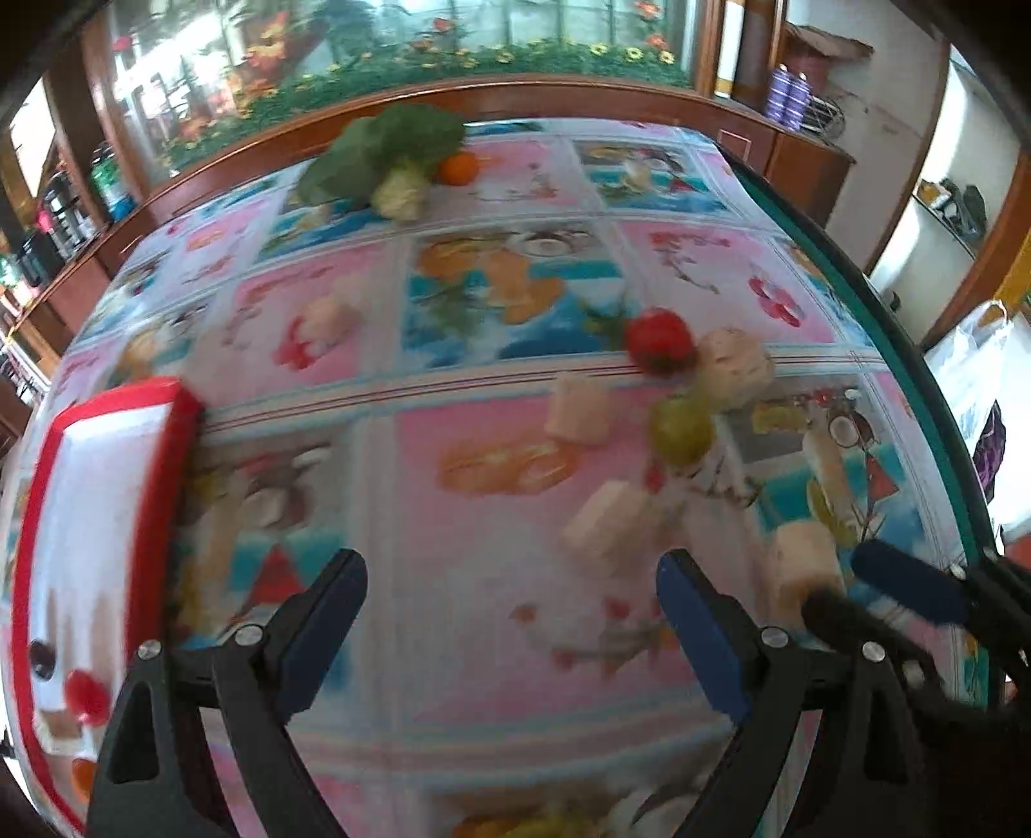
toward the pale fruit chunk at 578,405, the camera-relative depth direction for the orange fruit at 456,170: closer
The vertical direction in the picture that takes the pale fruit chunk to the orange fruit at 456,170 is up.
